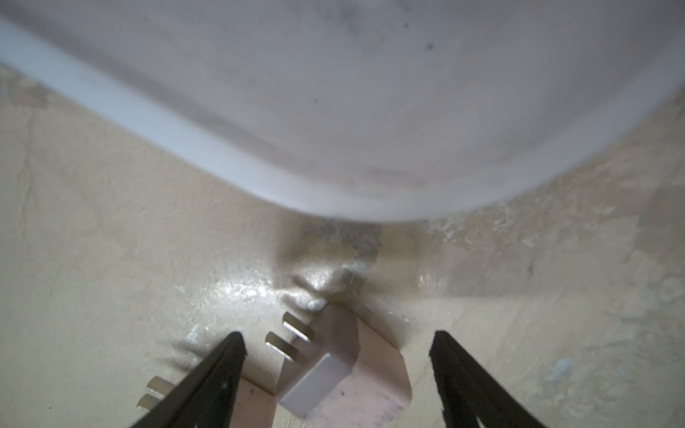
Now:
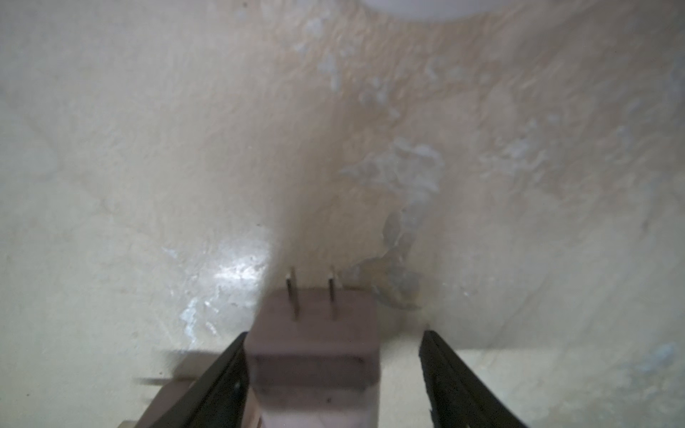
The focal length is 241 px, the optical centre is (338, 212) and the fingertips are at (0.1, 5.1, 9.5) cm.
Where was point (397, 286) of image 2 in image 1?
[355, 313]
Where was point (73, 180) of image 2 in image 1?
[108, 235]
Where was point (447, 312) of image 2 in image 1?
[394, 334]
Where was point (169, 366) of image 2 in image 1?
[172, 380]
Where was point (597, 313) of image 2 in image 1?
[507, 335]
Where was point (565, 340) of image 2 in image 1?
[486, 356]
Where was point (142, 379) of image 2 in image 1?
[150, 391]
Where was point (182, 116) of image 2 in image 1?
[193, 192]
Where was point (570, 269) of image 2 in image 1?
[482, 301]
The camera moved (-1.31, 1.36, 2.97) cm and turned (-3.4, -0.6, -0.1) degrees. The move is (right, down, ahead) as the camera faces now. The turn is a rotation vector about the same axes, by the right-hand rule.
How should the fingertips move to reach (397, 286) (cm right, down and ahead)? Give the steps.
Same point in image 1: (355, 313)
Lens distortion: small
With the camera's turn undone = (355, 313) rotated by (3.4, 0.6, 0.1) degrees = (357, 297)
Disparity in x = 357 − 397 = -40 px
Pixels from centre = 357 − 338 = 19 px
Depth = (focal length × move right − pixels from centre × move ahead) / disparity = (241 × (-1.31) − 19 × 2.97) / (-40) = (-315.71 − 56.43) / (-40) = -372.14 / (-40) = 9.3 cm
Right of the camera ≈ 2.3 cm
Down from the camera ≈ 2.7 cm
From the fingertips = (right, down, depth) − fingertips = (2.3, 2.7, 9.3) − (0.1, 5.1, 9.5) = (2.2, -2.4, -0.2) cm
Between the fingers? no
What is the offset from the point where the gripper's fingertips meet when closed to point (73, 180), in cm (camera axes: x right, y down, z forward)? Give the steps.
Same point in image 1: (108, 235)
Lens distortion: small
With the camera's turn undone = (108, 235) rotated by (3.4, 0.6, 0.1) degrees = (114, 220)
Disparity in x = 114 − 73 = 41 px
Pixels from centre = 114 − 338 = -224 px
Depth = (focal length × move right − pixels from centre × move ahead) / disparity = (241 × (-1.31) − (-224) × 2.97) / 41 = (-315.71 − (-665.28)) / 41 = 349.57 / 41 = 8.5 cm
Right of the camera = (x − centre x) × depth / focal length = (73 − 338) × 8.5 / 241 = -9.3 cm
Down from the camera = (y − centre y) × depth / focal length = (180 − 212) × 8.5 / 241 = -1.1 cm
From the fingertips = (right, down, depth) − fingertips = (-9.3, -1.1, 8.5) − (0.1, 5.1, 9.5) = (-9.4, -6.2, -1.0) cm
Between the fingers? no
